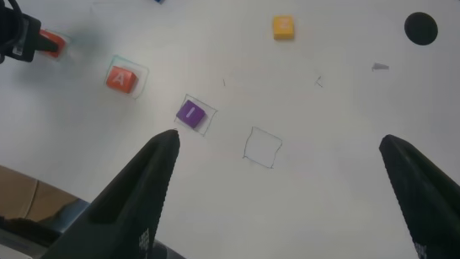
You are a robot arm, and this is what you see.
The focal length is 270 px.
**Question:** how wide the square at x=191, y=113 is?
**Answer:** about 3.2 cm

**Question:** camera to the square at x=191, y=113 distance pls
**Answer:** about 39.2 cm

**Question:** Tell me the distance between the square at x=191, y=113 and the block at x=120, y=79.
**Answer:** about 11.2 cm

